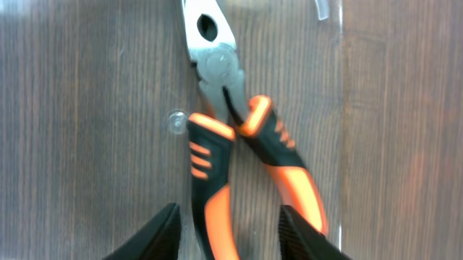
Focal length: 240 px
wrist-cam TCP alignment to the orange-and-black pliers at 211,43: Left 1 centimetre; up 6 centimetres.
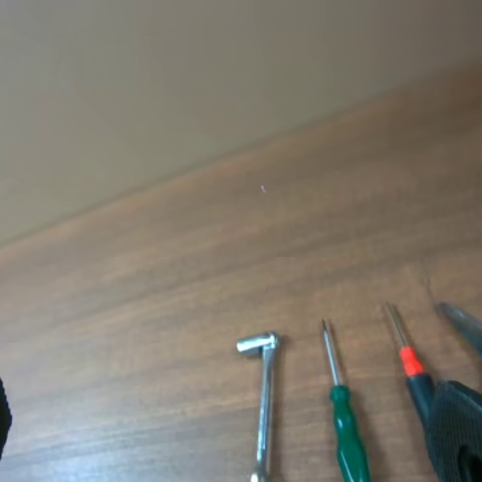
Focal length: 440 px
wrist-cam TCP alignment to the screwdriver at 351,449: Right 8 centimetres; down 16 centimetres.
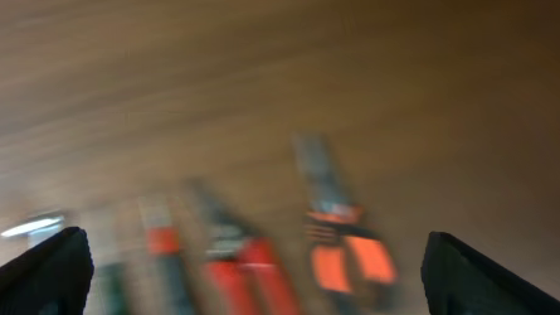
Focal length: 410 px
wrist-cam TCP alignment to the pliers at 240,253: Left 1 centimetre; down 20 centimetres.
